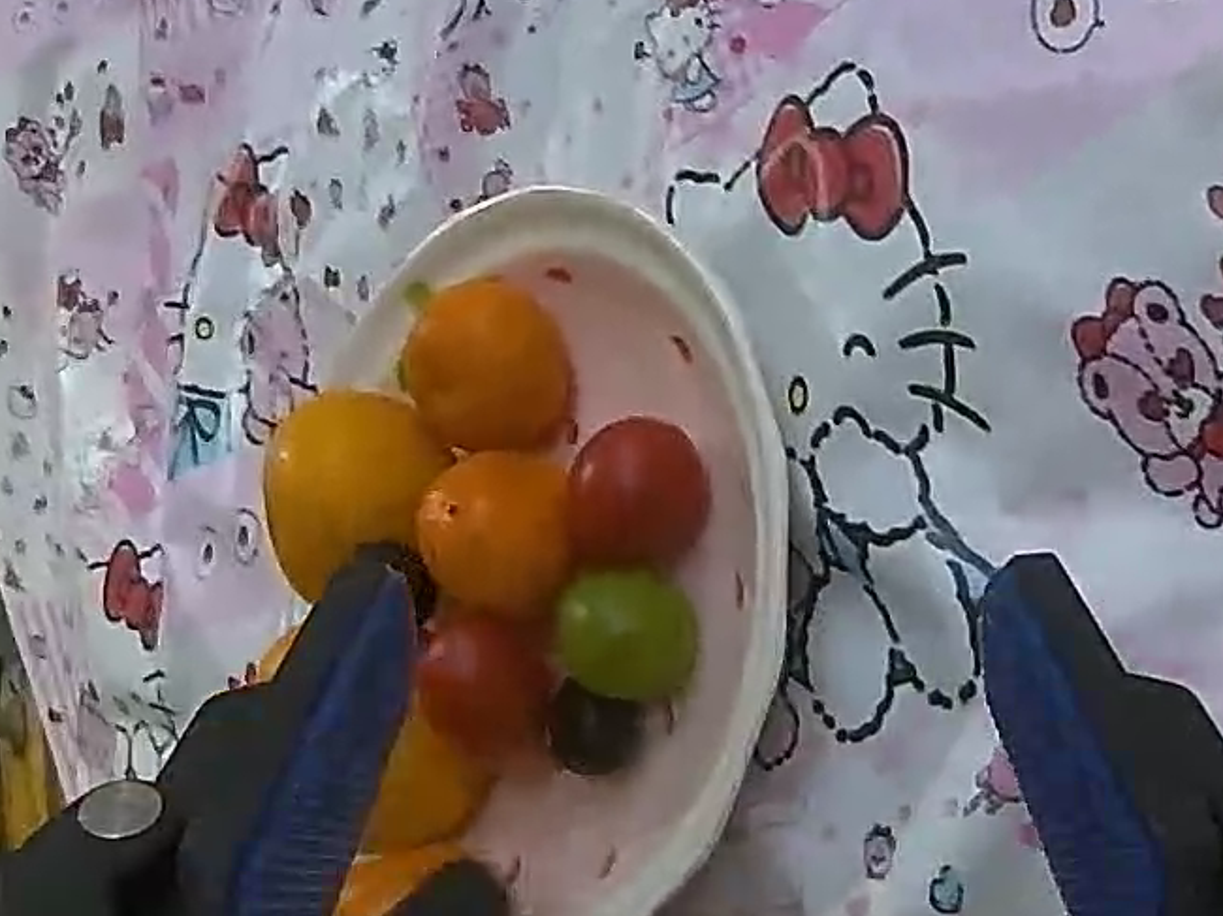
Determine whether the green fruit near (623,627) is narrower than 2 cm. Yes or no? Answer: no
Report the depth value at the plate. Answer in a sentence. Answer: In this image, the depth of the plate is roughly 24.6 cm.
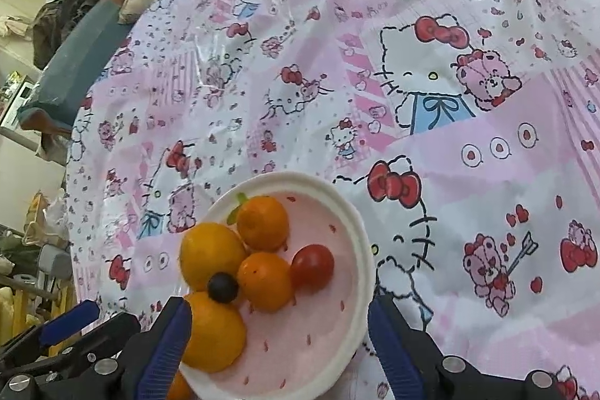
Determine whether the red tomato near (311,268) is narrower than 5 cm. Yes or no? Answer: yes
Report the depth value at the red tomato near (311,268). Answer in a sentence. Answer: In this image, the depth of the red tomato near (311,268) is roughly 22.2 cm.
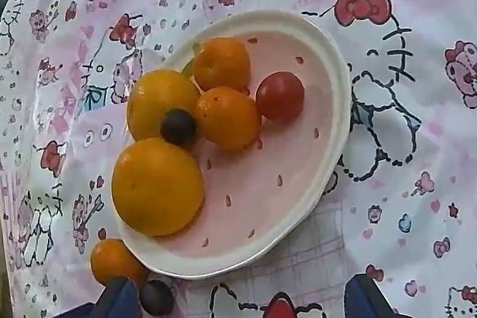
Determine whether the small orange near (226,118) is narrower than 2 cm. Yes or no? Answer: no
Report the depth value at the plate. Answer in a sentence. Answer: In this image, the depth of the plate is roughly 24.2 cm.
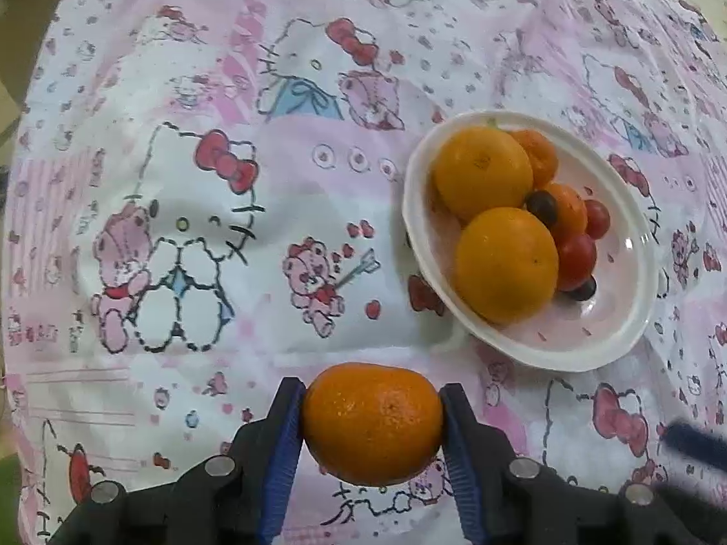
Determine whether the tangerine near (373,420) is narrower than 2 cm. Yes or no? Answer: no
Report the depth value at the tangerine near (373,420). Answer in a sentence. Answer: In this image, the depth of the tangerine near (373,420) is roughly 9.7 cm.
